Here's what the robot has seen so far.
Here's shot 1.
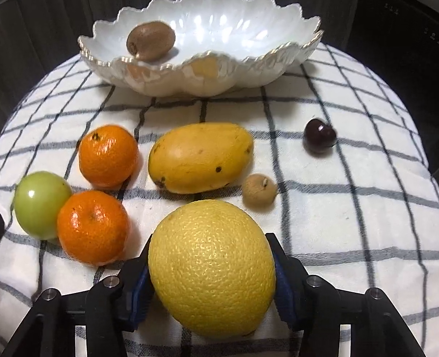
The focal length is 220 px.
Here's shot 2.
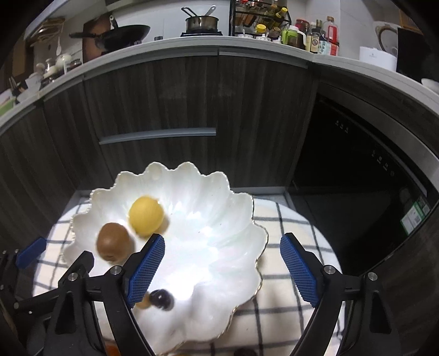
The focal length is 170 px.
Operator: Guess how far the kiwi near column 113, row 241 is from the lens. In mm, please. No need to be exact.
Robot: 188 mm
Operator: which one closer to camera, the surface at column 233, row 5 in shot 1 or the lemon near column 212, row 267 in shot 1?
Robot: The lemon near column 212, row 267 in shot 1
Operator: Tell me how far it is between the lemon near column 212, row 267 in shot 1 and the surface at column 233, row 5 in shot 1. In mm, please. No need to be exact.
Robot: 381 mm
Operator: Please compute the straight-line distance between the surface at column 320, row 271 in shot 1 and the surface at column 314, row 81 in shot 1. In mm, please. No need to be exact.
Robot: 216 mm
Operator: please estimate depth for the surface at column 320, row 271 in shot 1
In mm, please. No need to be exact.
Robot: 121 mm
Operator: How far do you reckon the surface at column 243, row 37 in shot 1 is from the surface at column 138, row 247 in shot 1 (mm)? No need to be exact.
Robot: 312 mm
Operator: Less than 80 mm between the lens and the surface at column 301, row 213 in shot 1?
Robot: Nope
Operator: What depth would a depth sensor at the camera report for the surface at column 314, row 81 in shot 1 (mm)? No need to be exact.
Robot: 236 mm
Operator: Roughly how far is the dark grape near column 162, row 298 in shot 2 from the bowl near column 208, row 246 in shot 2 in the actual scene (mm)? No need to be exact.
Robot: 108 mm
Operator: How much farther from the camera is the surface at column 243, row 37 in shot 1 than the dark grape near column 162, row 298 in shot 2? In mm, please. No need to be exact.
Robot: 124 mm
